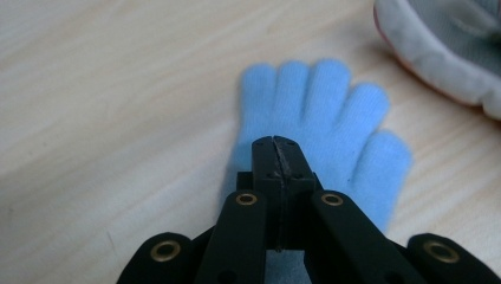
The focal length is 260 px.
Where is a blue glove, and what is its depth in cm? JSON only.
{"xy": [303, 105], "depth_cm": 11.7}
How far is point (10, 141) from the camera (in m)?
0.138
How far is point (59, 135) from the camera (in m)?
0.137
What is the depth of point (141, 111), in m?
0.139
